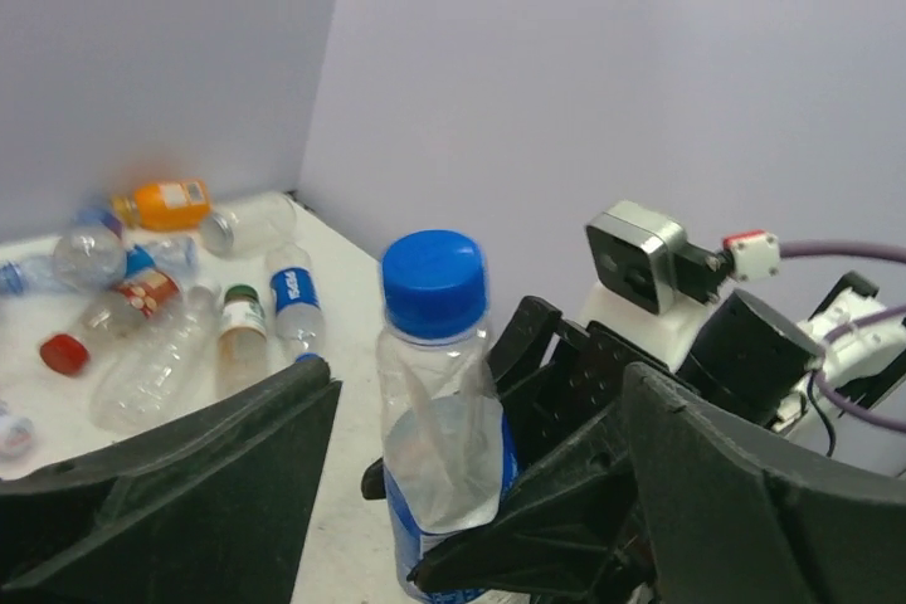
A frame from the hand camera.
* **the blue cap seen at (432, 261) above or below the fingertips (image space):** above
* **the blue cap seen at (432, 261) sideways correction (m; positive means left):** 0.012
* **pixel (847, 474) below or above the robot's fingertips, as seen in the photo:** below
